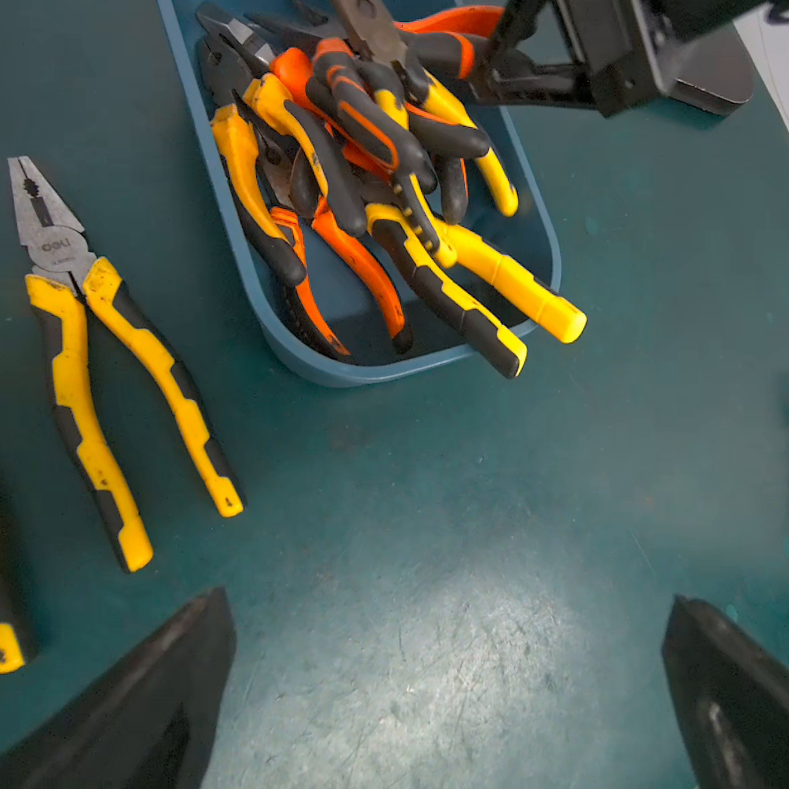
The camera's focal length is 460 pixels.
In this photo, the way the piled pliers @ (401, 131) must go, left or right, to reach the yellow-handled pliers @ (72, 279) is left.
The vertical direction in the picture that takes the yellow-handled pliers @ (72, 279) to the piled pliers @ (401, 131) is up.
